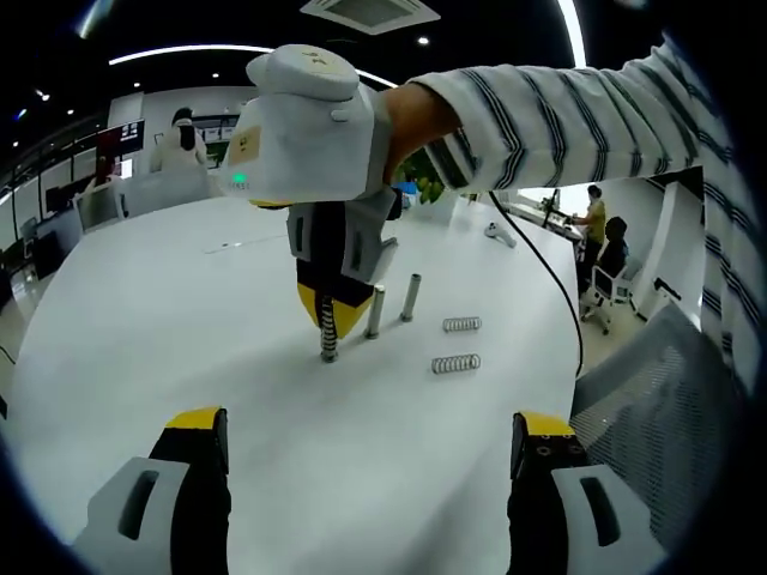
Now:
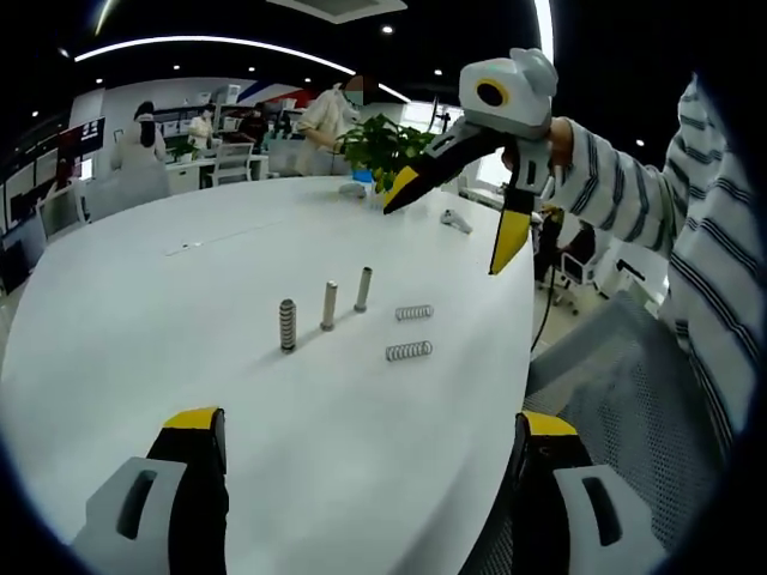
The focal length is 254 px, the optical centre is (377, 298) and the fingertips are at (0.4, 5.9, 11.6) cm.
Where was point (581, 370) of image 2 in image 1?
[627, 391]
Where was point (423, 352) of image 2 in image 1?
[471, 366]
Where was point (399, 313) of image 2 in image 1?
[447, 324]
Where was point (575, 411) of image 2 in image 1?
[620, 433]
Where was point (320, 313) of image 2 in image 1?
[365, 319]
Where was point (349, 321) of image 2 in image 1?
[394, 330]
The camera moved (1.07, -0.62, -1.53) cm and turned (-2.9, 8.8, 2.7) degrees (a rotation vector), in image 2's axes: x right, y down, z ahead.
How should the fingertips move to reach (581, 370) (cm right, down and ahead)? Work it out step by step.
Same point in image 1: (627, 391)
Lens distortion: too large to triangulate
Depth by eye ≈ 22.1 cm
Right of the camera ≈ 24.5 cm
Down from the camera ≈ 8.7 cm
Offset = (right, down, depth) − fingertips = (24.5, 8.7, 22.1) − (0.4, 5.9, 11.6) = (24.1, 2.8, 10.5) cm
Between the fingers? no
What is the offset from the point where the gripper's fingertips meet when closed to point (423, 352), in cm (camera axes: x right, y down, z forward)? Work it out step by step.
Same point in image 1: (471, 366)
Lens distortion: small
With the camera's turn undone = (471, 366) rotated by (2.9, -8.8, -2.7) degrees = (431, 346)
Shift in x = 431 − 423 = 8 px, too small to triangulate
Depth by eye ≈ 27.5 cm
Right of the camera ≈ 5.1 cm
Down from the camera ≈ 6.1 cm
Offset = (right, down, depth) − fingertips = (5.1, 6.1, 27.5) − (0.4, 5.9, 11.6) = (4.7, 0.2, 15.9) cm
Between the fingers? no
